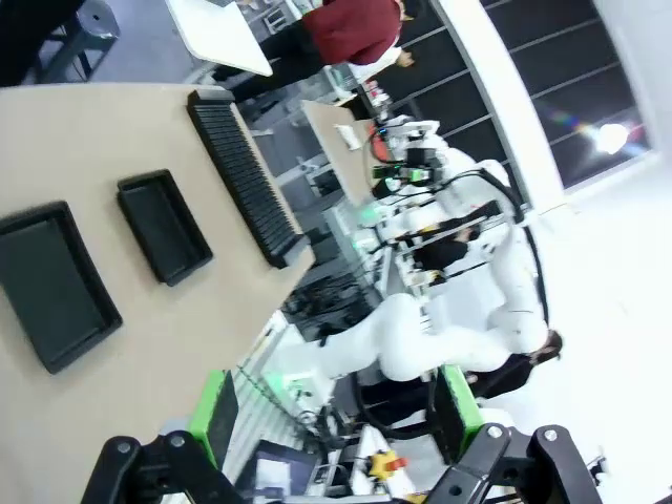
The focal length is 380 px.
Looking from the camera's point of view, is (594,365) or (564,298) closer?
(594,365)

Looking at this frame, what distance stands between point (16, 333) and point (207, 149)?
0.62 metres

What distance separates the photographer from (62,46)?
3.626ft

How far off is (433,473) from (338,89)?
2872 millimetres

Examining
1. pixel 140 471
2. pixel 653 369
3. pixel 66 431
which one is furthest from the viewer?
pixel 653 369

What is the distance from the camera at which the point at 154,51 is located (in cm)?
222.5

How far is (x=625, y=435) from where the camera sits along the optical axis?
5.195 ft

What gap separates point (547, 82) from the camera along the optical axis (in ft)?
13.01

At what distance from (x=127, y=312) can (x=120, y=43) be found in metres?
2.31

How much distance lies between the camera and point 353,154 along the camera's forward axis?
7.246 ft

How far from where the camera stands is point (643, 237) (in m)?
2.83

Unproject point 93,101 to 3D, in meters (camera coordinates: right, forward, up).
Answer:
(-0.430, 0.532, 0.276)

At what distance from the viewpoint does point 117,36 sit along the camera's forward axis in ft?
4.15

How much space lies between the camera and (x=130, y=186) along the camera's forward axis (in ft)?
1.81

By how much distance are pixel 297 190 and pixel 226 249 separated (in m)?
2.81

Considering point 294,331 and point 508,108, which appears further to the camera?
point 508,108

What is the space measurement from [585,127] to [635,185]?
102.1cm

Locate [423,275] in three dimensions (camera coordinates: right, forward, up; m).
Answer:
(0.679, 2.917, -0.145)

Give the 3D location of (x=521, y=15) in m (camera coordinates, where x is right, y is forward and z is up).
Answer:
(2.372, 3.754, 3.114)

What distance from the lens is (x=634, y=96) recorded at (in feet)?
11.66

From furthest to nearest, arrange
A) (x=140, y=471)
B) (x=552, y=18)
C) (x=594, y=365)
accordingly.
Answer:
(x=552, y=18)
(x=594, y=365)
(x=140, y=471)

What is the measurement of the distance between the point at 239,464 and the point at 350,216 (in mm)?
1588
